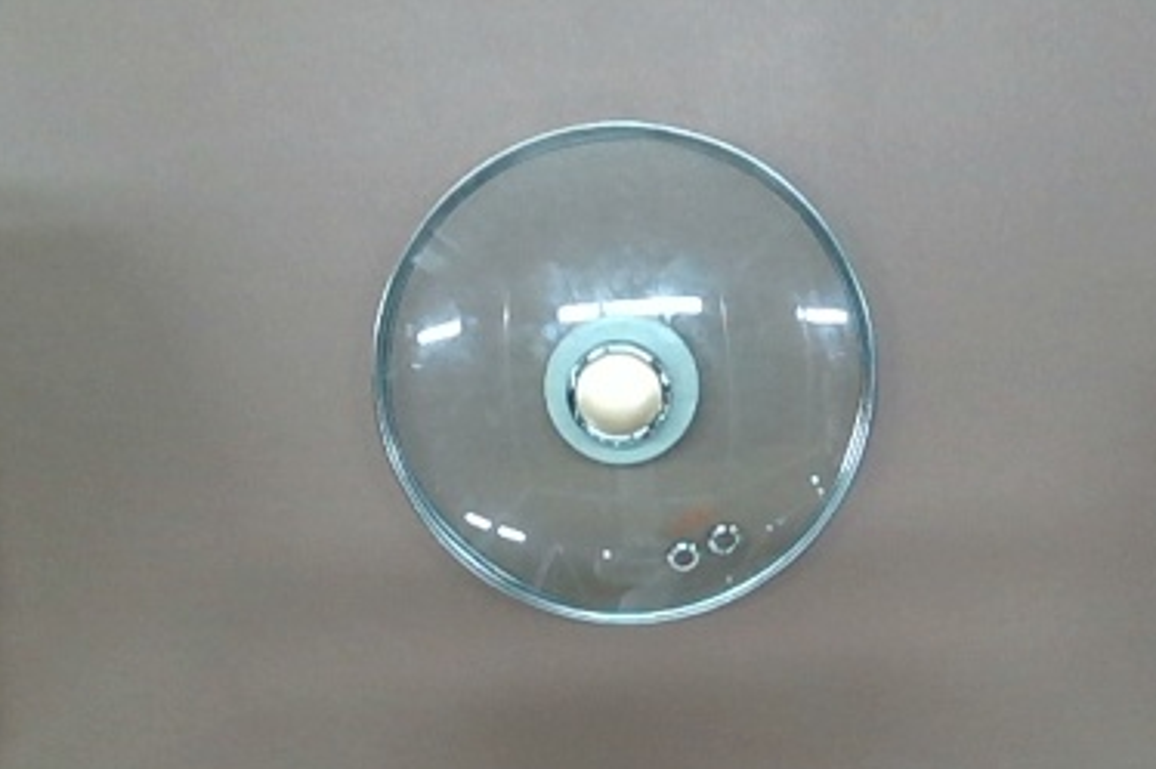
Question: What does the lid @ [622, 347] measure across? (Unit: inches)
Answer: 9.3

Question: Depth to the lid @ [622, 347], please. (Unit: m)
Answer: 0.538

